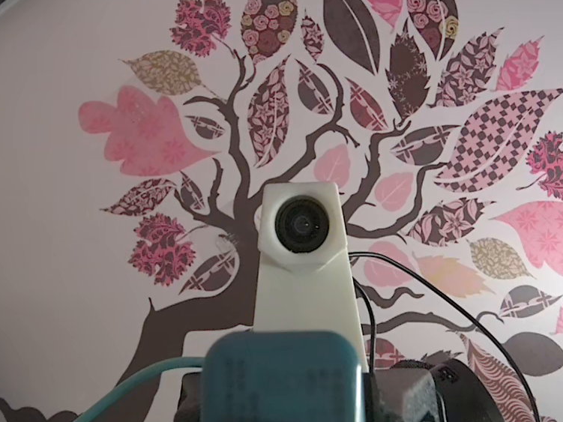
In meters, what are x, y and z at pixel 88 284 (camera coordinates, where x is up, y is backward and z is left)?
(-0.087, -0.643, 0.246)

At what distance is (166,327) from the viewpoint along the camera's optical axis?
2.102ft

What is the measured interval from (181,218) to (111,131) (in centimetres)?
14.3

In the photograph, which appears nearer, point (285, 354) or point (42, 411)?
point (285, 354)

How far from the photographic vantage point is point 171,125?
2.170ft

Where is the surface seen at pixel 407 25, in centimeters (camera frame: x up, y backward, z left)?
(23.7, -67.7, -17.1)

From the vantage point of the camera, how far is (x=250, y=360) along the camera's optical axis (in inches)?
3.24

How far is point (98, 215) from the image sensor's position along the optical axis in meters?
0.651

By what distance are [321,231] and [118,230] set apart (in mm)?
499

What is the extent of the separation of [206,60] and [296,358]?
0.633 m

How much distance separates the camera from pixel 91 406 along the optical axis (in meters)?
0.631

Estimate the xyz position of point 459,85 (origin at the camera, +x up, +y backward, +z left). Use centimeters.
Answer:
(15.8, -67.1, -23.9)

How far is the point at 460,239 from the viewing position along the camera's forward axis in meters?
0.655

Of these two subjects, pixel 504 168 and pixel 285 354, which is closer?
pixel 285 354

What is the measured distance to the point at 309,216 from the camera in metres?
0.208

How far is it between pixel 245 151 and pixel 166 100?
0.124 m

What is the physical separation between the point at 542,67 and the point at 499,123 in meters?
0.094

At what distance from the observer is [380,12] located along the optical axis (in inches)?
26.70

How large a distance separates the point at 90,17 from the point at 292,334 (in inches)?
27.32

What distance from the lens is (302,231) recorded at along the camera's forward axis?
0.206 m
